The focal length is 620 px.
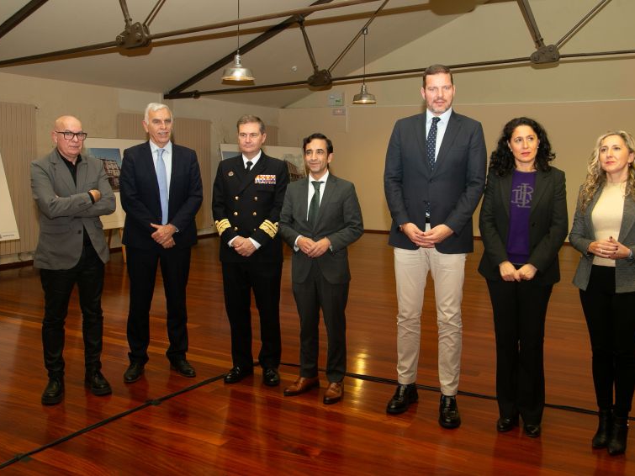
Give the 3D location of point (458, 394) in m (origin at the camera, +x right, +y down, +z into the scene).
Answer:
(0.87, 0.96, 3.78)

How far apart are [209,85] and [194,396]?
8844 millimetres

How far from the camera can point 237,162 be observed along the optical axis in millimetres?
3856

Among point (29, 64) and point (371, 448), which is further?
point (29, 64)

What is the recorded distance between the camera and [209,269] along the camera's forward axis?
28.1ft

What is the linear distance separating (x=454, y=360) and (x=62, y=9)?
257 inches

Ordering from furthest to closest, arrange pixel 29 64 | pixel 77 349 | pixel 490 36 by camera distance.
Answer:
1. pixel 490 36
2. pixel 29 64
3. pixel 77 349

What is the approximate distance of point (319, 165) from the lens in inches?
139

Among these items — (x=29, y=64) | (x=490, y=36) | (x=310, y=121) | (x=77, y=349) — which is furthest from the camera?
(x=310, y=121)

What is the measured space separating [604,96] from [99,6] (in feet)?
29.7

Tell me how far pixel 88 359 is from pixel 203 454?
48.2 inches

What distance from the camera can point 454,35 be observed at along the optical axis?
41.5 feet

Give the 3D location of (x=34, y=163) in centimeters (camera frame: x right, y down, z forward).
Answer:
(-160, -42, 353)

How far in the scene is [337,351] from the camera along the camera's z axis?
3.62 m

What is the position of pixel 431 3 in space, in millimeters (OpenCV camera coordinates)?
(2199, -4502, 11836)

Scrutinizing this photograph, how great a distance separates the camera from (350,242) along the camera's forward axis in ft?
11.8

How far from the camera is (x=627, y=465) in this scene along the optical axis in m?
2.85

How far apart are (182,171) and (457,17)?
33.4 feet

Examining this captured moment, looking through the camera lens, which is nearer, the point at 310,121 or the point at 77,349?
the point at 77,349

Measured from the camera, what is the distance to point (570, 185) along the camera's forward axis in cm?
1205

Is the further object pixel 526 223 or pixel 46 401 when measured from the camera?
pixel 46 401

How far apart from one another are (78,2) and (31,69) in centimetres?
204

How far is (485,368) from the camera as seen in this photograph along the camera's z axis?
14.0ft
